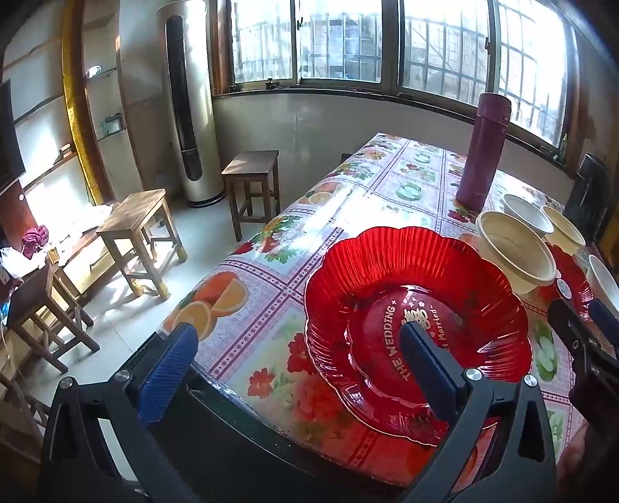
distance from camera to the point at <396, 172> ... 448 mm
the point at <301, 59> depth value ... 1254 mm
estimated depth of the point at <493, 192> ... 422 mm
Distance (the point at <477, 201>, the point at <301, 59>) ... 1588 mm
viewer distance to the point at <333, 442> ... 122 mm
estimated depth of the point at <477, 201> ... 337 mm
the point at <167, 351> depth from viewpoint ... 79 mm
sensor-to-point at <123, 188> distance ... 1419 mm
